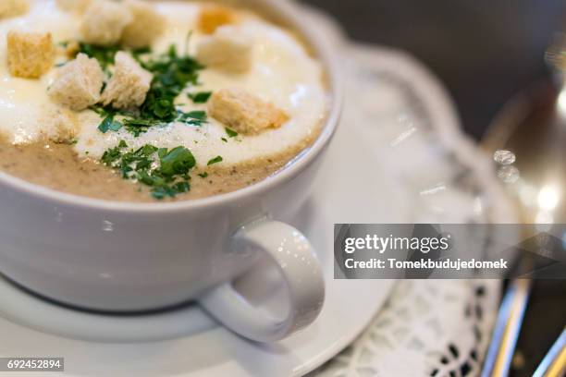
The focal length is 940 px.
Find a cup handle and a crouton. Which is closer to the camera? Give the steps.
Cup handle: at (291, 273), depth ≈ 23.2 cm
Crouton: at (244, 112), depth ≈ 25.9 cm
Depths: 23.2 < 25.9
Closer: cup handle
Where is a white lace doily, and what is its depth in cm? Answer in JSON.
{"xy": [435, 197], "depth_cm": 31.5}
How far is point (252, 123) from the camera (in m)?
0.260
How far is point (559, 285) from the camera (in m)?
0.305
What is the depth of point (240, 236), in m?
0.241
